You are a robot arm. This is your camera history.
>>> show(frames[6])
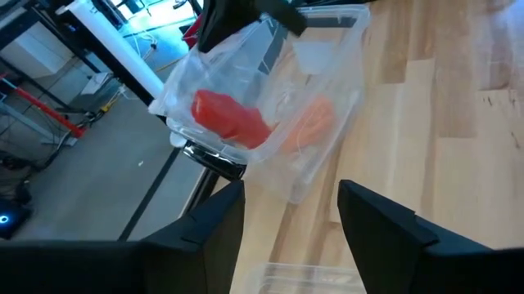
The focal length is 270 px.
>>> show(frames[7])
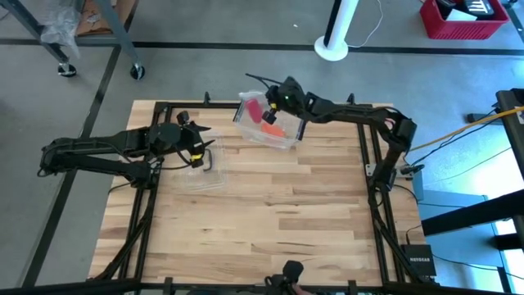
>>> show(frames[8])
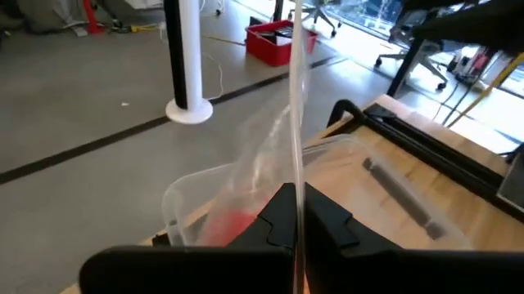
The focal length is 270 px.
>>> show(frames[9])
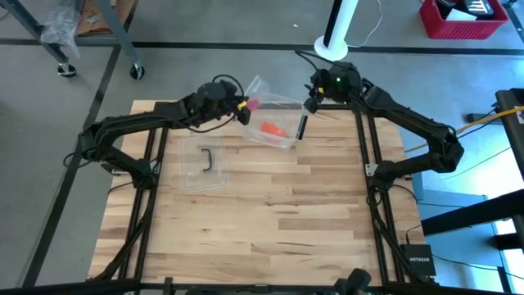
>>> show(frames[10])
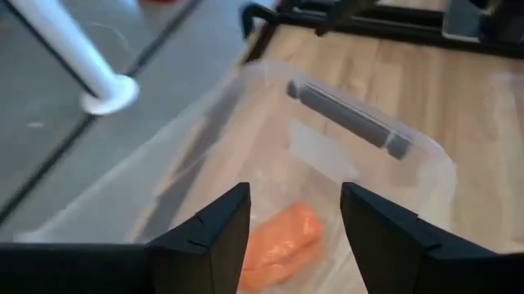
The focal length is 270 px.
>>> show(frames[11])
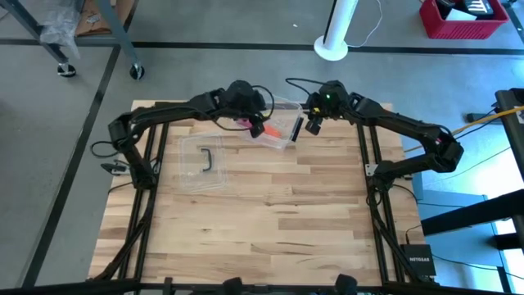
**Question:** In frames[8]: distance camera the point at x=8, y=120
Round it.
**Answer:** 1.50 meters from the camera.

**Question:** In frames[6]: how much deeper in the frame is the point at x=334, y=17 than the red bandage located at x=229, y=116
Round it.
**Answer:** About 0.05 meters.

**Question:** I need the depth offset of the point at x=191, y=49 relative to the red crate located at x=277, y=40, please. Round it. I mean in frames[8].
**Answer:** My estimate is -0.93 meters.

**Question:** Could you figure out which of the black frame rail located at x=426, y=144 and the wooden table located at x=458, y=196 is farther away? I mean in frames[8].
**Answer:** It would be the black frame rail.

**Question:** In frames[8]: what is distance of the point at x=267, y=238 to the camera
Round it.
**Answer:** Its depth is about 0.06 meters.

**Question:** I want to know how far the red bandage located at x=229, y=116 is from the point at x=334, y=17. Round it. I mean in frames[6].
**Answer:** My estimate is 0.20 meters.

